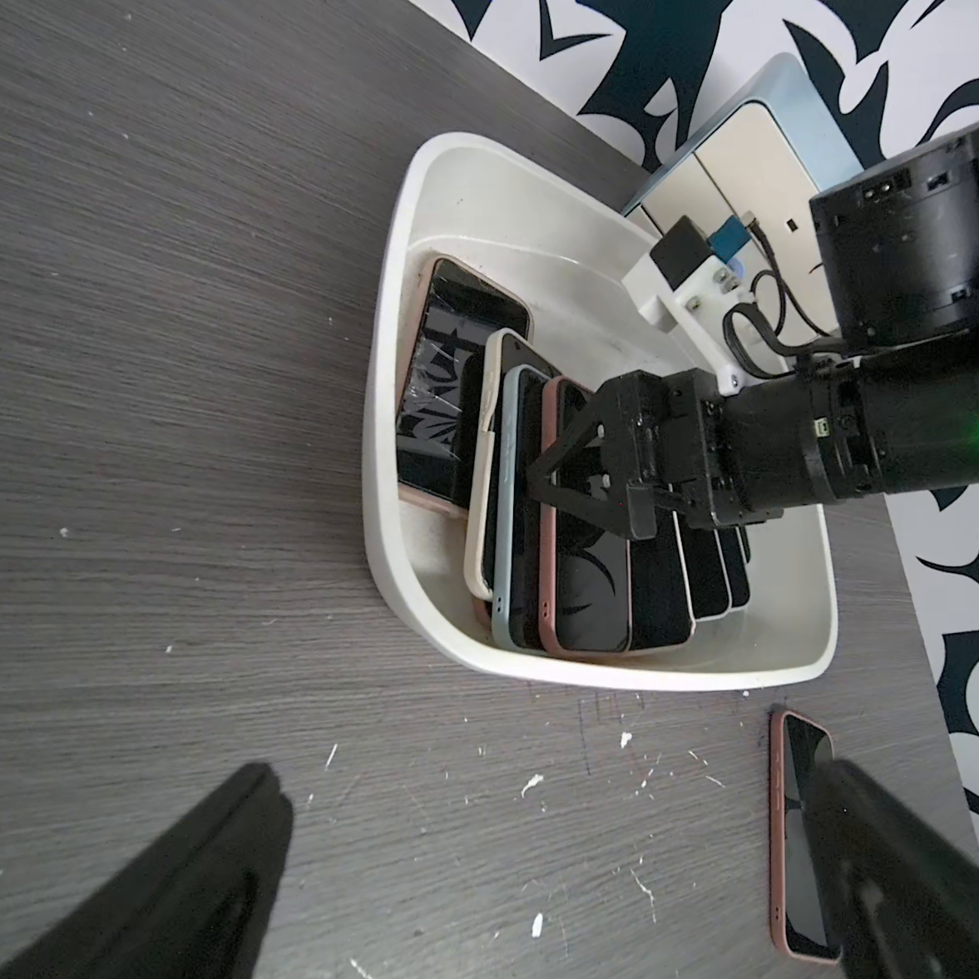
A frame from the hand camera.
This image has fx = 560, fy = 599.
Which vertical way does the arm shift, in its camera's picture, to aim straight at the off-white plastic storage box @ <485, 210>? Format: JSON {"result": "up"}
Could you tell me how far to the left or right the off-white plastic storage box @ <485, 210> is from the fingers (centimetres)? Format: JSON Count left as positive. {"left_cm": 3.2}
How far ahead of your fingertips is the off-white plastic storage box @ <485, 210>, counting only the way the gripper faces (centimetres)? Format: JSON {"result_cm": 33.1}
